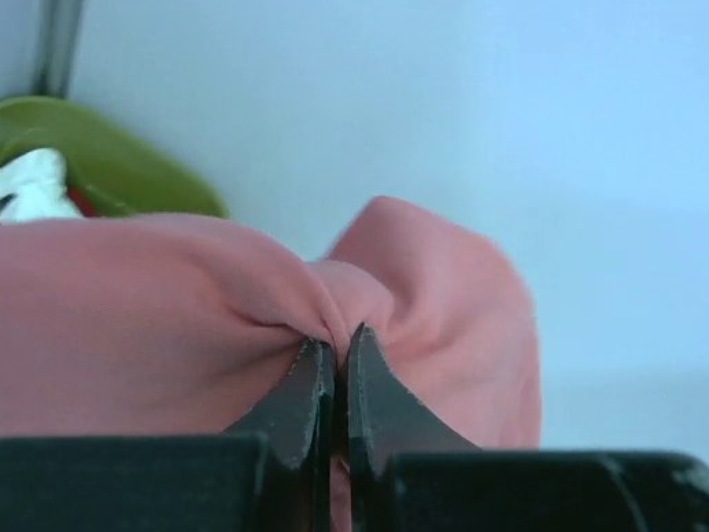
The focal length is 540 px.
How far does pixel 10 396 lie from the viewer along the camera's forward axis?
14.5 cm

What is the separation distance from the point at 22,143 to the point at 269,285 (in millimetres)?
601

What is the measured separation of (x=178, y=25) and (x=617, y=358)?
62.8 centimetres

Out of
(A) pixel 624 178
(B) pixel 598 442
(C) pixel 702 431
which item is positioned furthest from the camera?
(B) pixel 598 442

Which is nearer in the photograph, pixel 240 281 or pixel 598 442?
pixel 240 281

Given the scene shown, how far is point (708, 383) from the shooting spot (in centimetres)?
65.9

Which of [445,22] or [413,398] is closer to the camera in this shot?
[413,398]

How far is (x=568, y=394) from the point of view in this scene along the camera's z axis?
0.74m

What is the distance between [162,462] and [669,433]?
0.87m

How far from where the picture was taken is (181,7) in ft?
1.66

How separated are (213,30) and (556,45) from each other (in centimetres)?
31.2

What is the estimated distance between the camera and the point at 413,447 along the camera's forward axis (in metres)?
0.07

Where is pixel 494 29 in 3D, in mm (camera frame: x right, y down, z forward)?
(117, -198, 452)

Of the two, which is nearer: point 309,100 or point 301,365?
point 301,365

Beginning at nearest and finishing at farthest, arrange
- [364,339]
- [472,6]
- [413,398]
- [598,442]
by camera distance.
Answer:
1. [413,398]
2. [364,339]
3. [472,6]
4. [598,442]

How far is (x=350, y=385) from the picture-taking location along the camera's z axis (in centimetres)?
10.1

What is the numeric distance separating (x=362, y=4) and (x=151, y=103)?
267mm

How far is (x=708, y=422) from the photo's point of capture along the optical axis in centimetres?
70.7

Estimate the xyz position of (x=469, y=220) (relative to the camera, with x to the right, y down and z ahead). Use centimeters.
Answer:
(12.5, -5.0, 58.7)

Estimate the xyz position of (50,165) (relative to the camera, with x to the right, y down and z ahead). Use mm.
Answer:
(-352, -117, 615)

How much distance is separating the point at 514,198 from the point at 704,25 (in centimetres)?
21.0

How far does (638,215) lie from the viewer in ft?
1.75

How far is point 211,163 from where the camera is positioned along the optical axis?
2.050 feet
